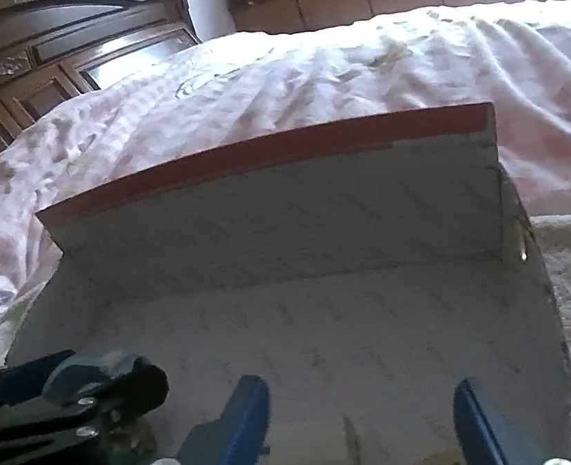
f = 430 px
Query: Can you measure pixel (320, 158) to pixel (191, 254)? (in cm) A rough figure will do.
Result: 10cm.
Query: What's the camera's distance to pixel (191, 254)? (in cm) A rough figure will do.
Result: 24cm.
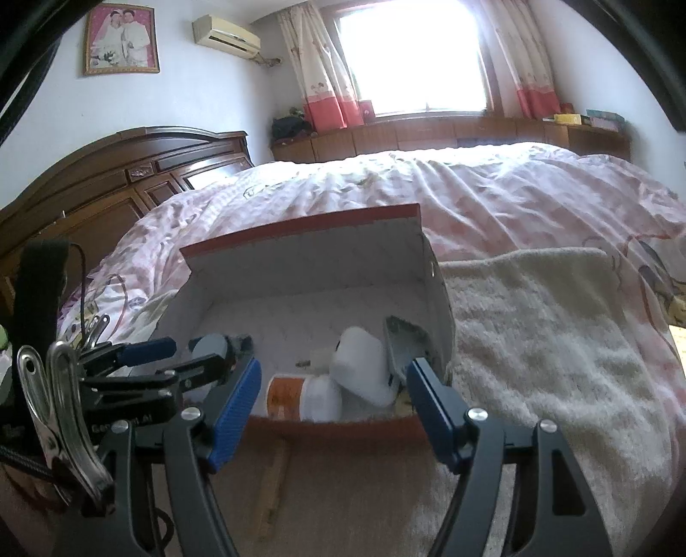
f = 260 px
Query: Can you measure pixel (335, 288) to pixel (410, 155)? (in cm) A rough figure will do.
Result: 103cm.
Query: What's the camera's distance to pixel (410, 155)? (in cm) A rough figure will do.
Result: 103cm.
